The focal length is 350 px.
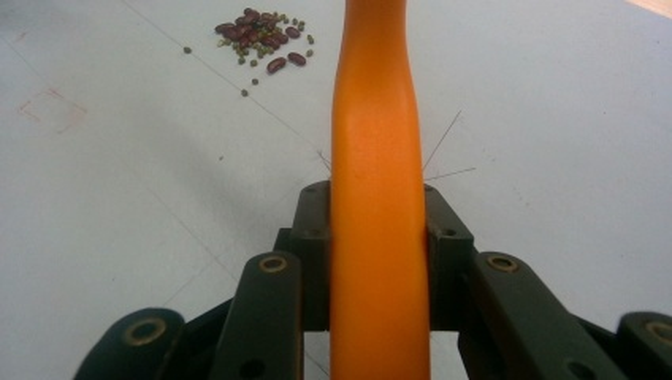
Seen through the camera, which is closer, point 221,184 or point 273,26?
point 221,184

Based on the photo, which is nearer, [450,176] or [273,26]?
[450,176]

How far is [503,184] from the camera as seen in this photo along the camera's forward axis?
0.21m

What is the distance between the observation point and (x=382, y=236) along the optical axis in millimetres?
81

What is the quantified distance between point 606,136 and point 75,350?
34.1 centimetres

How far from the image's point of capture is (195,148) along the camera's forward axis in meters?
0.23

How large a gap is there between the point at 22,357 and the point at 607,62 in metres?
0.42

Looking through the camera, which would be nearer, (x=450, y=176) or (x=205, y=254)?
(x=205, y=254)

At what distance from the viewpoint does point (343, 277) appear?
7.9cm

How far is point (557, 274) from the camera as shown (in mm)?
189

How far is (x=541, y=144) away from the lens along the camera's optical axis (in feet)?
0.75

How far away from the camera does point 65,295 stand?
0.594ft

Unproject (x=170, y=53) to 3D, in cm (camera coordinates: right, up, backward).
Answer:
(-12.8, 10.8, -26.8)

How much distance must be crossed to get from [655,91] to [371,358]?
312 mm

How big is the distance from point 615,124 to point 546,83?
0.177ft

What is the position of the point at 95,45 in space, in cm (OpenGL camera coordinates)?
(-19.0, 11.6, -27.2)

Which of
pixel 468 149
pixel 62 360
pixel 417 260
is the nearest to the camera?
pixel 417 260

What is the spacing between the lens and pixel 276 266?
0.242ft

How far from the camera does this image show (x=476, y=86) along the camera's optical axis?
0.829 feet

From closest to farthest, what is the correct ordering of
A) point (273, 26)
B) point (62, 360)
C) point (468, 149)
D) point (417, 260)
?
point (417, 260) → point (62, 360) → point (468, 149) → point (273, 26)

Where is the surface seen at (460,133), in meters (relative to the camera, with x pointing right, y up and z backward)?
(0.085, 0.039, -0.232)

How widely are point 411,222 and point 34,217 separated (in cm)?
23.0

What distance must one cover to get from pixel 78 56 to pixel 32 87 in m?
0.04
